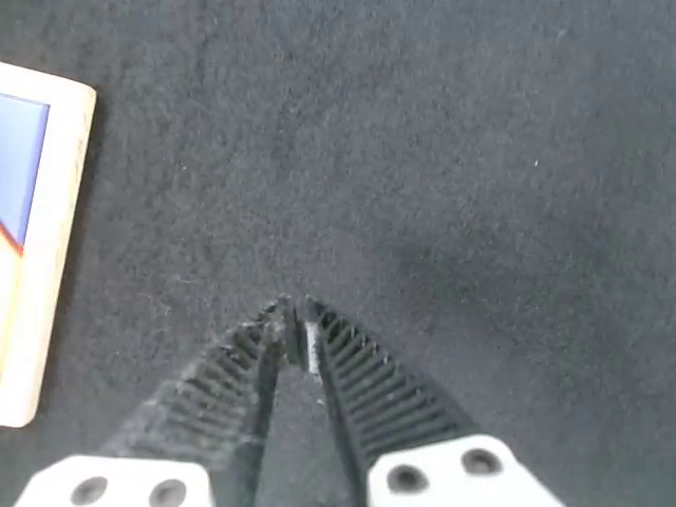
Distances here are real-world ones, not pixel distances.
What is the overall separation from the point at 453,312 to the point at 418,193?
5.1cm

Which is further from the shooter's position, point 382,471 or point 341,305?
point 341,305

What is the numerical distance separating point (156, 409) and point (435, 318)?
0.432ft

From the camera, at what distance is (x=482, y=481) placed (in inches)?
2.91

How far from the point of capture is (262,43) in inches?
6.94

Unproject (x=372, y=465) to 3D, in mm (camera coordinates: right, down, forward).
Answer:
(7, 36, 79)

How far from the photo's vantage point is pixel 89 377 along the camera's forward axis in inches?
7.05

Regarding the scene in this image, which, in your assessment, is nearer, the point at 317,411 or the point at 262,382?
the point at 262,382

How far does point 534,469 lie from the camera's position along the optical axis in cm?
20.8

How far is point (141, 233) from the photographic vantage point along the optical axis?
178 mm

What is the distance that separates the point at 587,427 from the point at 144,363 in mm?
187

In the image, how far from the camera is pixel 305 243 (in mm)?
187

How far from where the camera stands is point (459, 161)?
0.19 m

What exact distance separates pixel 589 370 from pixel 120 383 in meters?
0.19

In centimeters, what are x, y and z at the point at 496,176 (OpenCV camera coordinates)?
(6.7, -2.8, 19.5)

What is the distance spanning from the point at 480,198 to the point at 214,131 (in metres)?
0.11

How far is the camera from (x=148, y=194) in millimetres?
177

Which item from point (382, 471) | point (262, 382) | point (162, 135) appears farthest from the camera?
point (162, 135)

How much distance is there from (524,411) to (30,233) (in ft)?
0.68

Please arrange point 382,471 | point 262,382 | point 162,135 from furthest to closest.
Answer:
point 162,135, point 262,382, point 382,471

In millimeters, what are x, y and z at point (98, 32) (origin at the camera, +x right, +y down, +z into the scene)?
(-82, -75, 169)

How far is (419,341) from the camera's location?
19.8cm

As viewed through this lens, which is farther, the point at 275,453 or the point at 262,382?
the point at 275,453
